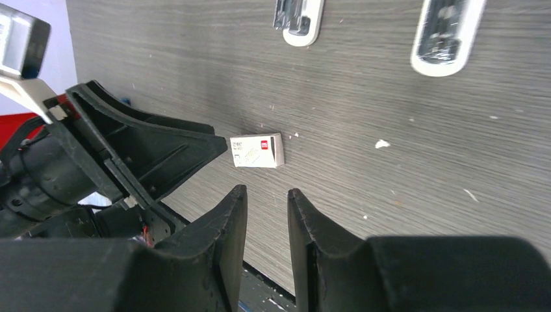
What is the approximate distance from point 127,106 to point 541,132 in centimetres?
29.7

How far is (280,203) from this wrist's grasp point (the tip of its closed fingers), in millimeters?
140

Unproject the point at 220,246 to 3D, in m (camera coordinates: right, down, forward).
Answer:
(-0.013, 0.022, 0.071)

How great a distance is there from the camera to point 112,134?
207 mm

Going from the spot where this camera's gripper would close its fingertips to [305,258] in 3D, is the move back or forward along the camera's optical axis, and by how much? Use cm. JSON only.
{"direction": "back", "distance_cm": 8.5}

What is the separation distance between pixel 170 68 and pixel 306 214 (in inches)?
12.28

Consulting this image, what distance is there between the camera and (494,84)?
0.524 ft

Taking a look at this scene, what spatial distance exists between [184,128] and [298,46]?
13.0 cm

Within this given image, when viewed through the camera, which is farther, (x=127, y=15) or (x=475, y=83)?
(x=127, y=15)

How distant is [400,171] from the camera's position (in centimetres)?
20.4

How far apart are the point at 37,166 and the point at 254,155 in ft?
0.55

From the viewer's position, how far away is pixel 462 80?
169 mm

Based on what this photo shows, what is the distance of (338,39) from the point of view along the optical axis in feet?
0.69

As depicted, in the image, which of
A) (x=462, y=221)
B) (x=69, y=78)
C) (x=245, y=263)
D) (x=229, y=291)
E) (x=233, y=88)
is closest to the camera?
(x=229, y=291)

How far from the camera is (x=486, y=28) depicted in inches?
6.15

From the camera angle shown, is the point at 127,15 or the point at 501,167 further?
the point at 127,15

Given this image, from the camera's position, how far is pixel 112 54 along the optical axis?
43.1 centimetres

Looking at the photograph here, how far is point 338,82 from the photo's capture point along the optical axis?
21.8 cm

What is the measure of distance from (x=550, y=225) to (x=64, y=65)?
740mm

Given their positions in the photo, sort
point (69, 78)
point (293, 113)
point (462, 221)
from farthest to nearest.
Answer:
point (69, 78), point (293, 113), point (462, 221)

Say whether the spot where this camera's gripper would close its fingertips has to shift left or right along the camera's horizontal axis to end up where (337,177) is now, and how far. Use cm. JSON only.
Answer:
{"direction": "right", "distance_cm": 5.8}

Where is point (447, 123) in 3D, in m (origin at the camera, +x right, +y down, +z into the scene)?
(0.113, -0.023, 0.179)

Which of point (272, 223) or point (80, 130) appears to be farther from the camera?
point (272, 223)

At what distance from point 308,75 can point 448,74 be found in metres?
0.10

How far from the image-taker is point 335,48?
213 mm

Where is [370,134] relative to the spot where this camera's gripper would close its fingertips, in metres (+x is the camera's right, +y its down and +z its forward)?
(0.077, -0.037, 0.063)

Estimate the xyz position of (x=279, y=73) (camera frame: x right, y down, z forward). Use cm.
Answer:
(0.7, -7.6, 24.9)
